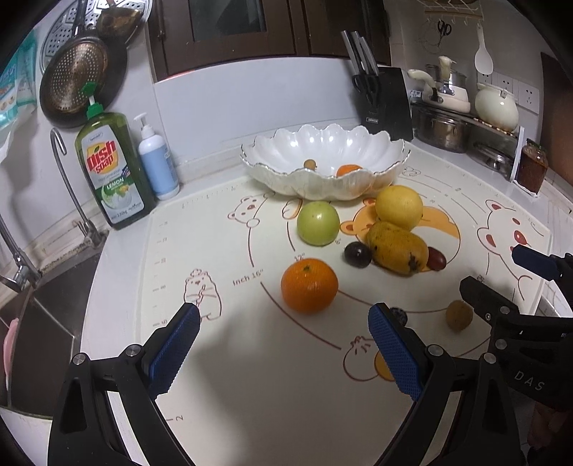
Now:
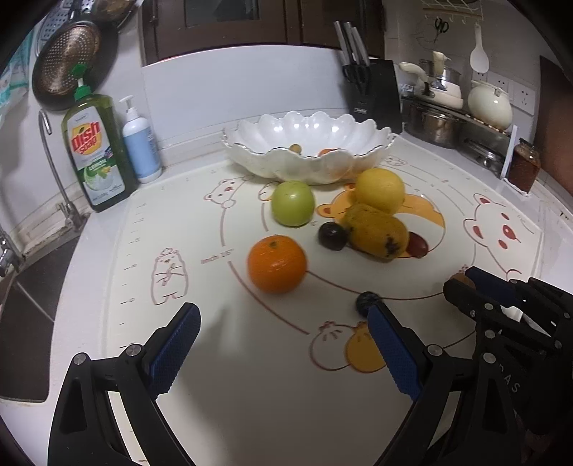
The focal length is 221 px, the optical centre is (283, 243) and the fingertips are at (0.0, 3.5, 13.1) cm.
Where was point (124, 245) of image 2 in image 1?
[150, 265]
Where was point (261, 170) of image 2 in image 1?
[283, 188]
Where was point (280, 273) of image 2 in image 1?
[314, 295]
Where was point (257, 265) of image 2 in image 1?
[292, 288]
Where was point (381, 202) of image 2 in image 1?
[402, 219]
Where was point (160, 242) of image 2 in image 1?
[188, 263]
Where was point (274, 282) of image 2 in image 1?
[308, 303]
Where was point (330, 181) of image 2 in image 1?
[351, 198]
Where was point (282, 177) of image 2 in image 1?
[303, 195]
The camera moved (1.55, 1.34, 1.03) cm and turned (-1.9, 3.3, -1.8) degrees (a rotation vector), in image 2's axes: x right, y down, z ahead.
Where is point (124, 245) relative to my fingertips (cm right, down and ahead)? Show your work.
In image 1: (150, 265)
Lens distortion: too large to triangulate
Depth ≈ 23.6 cm
Right of the camera ≈ -21.0 cm
Down from the camera ≈ 0.2 cm
From the fingertips = (right, down, depth) − fingertips = (-21.0, 0.2, 23.6) − (0.0, 3.5, 13.1) = (-21.0, -3.3, 10.5) cm
If I closed now, would that point be between the fingertips? no
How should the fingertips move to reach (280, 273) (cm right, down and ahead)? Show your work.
In image 1: (314, 295)
Lens distortion: too large to triangulate
Depth ≈ 15.7 cm
Right of the camera = (x − centre x) × depth / focal length = (280 − 283) × 15.7 / 221 = -0.2 cm
Down from the camera = (y − centre y) × depth / focal length = (273 − 243) × 15.7 / 221 = 2.1 cm
From the fingertips = (right, down, depth) − fingertips = (-0.2, 2.1, 15.7) − (0.0, 3.5, 13.1) = (-0.2, -1.4, 2.6) cm
If I closed now, would that point be between the fingertips? no
